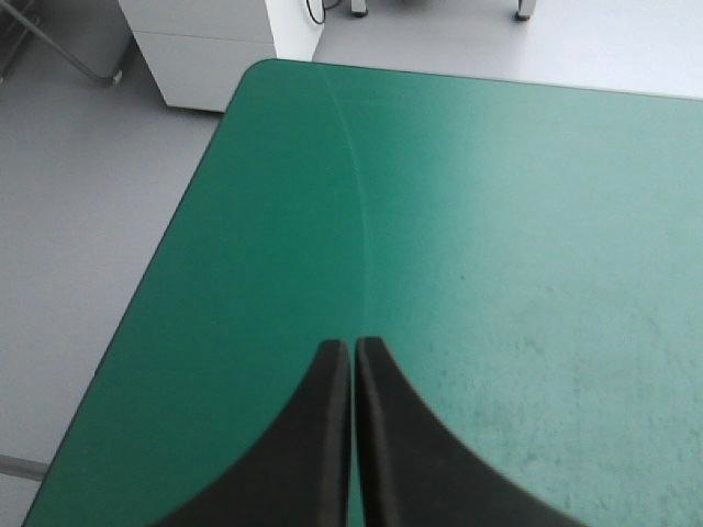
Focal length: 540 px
Would you say point (x=320, y=334) sits under 900 millimeters away from the camera?

Yes.

Compare the depth of point (x=66, y=197) and point (x=533, y=276); which is closer to the camera?

point (x=533, y=276)

Say the depth of point (x=291, y=305). [millimetres]

394

what is distance of point (x=517, y=379) to the camera
[millimetres]

369

